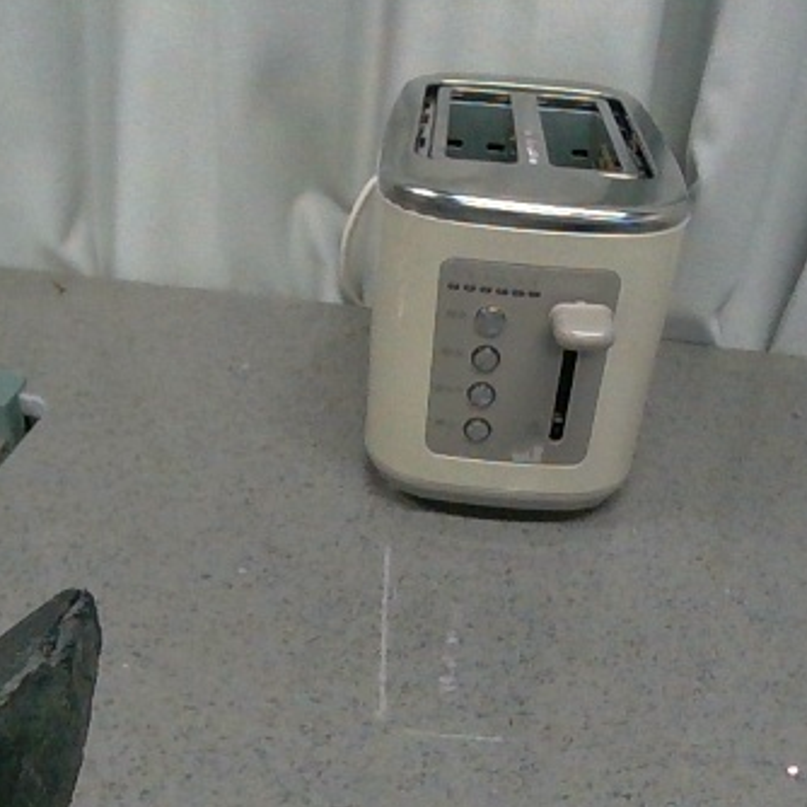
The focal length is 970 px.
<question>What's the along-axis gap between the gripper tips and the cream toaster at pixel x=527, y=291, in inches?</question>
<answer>13.7 inches</answer>
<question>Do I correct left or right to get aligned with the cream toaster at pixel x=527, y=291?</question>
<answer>Right</answer>
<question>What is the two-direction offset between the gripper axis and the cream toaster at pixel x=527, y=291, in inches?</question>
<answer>2.0 inches to the right, 3.6 inches down</answer>
